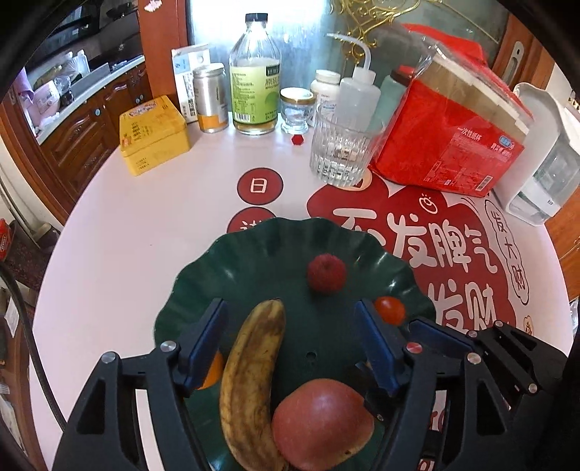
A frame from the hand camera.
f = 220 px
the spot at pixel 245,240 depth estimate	19.3 centimeters
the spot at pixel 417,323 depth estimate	12.9 centimeters
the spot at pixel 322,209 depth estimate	25.2 centimeters
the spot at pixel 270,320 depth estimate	14.9 centimeters
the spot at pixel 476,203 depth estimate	30.3 centimeters
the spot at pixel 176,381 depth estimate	6.1 centimeters
